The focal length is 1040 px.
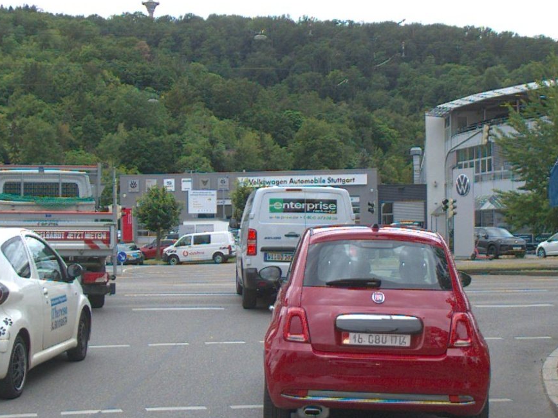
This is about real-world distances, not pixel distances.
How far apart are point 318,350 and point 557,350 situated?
22.4 feet

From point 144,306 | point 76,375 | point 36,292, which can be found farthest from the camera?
point 144,306

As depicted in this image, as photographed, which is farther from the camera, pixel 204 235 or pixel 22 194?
pixel 204 235

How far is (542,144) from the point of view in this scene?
3010 inches

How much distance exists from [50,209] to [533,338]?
27.1 ft

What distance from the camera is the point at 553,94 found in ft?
250

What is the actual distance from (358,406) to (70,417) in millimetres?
2503

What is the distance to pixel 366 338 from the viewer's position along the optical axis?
7.03m

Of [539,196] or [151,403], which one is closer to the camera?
[151,403]

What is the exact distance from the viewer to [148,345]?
41.8 ft

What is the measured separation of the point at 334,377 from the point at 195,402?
7.42ft

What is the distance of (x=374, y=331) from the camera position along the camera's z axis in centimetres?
698

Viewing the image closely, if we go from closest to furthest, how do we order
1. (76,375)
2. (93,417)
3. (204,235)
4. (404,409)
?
(404,409)
(93,417)
(76,375)
(204,235)

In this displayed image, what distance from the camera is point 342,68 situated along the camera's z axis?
2846 centimetres

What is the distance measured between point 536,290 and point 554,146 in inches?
2132

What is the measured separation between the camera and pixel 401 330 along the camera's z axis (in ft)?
22.8

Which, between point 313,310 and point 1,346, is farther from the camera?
point 1,346

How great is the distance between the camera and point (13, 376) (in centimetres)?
869

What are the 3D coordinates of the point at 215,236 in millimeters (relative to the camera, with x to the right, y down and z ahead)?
(-4140, 1705, 67352)

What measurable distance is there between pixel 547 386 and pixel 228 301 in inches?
383

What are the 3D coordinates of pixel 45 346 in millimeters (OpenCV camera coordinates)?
(-2187, 1231, 9636)

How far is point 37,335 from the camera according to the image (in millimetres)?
9293

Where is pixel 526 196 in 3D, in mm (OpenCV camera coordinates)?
(17814, -844, 75859)
